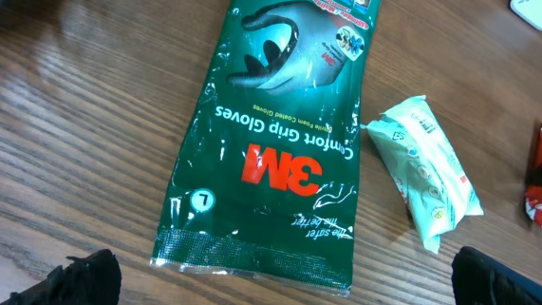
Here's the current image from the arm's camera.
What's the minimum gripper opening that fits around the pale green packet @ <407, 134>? 5.3 centimetres
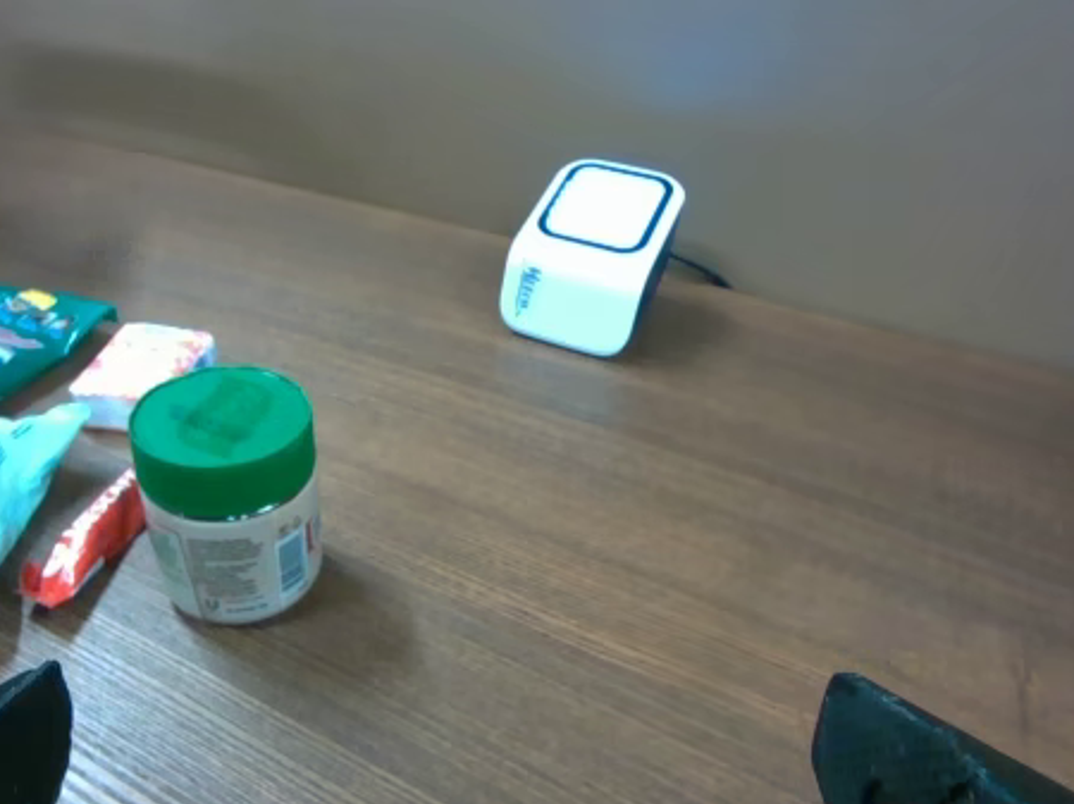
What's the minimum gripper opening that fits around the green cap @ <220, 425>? 6.1 centimetres
